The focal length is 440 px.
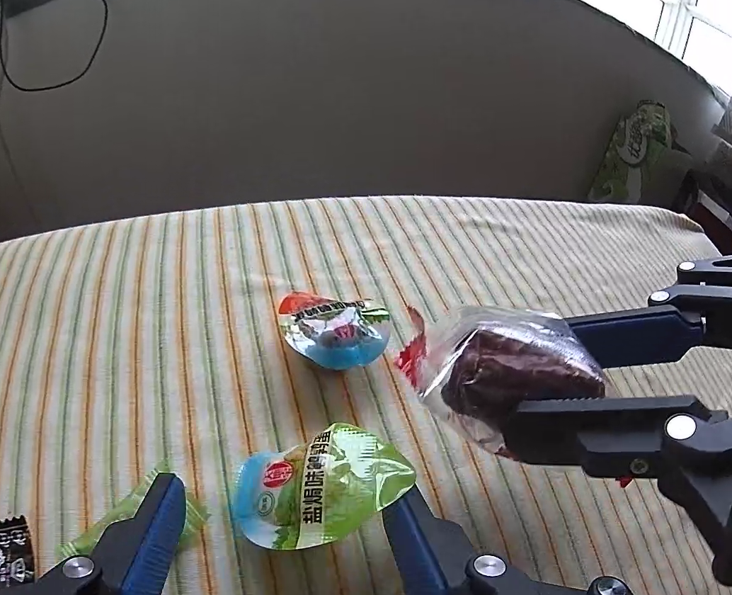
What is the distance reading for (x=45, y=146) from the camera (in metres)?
0.448

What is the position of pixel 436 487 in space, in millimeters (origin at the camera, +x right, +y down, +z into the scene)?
(25, 61, 133)

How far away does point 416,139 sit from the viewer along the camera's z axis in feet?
2.129

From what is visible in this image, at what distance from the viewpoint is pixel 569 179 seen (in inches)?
31.63

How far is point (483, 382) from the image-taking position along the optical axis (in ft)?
0.378

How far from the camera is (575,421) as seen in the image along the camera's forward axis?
0.099m

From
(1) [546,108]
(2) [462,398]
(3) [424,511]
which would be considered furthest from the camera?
(1) [546,108]

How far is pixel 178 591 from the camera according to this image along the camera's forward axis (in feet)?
0.305

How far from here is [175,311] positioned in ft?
0.545

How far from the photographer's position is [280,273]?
0.632 ft

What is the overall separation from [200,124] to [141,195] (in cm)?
13.6

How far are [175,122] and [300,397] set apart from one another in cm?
50.4

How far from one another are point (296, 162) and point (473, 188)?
0.321 meters

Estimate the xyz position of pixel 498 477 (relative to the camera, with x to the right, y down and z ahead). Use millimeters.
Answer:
(49, 61, 140)

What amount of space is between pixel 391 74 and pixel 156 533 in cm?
62.0

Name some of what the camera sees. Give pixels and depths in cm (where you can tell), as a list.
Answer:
- small green candy (113, 518)
- blue-and-red packet (335, 338): 14.7 cm
- green-and-blue egg packet (321, 494): 10.0 cm

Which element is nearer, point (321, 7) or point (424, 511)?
point (424, 511)

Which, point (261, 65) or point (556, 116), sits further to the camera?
point (556, 116)
